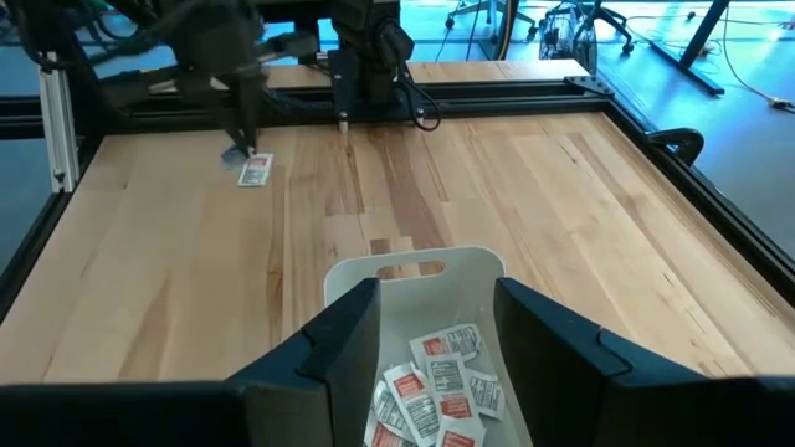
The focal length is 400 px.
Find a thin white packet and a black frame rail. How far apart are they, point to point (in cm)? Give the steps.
Thin white packet: pixel (406, 383), depth ≈ 31.4 cm
Black frame rail: pixel (501, 98), depth ≈ 63.9 cm
Difference across the image ≈ 35.7 cm
Depth difference = 63.9 - 31.4 = 32.5 cm
Straight-line distance = √(difference across the image² + depth difference²) = √(35.7² + 32.5²) = 48.3 cm
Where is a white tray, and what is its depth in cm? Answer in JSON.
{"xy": [435, 302], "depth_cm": 35.5}
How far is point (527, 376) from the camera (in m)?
0.08
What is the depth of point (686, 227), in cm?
47.0
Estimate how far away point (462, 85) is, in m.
0.64
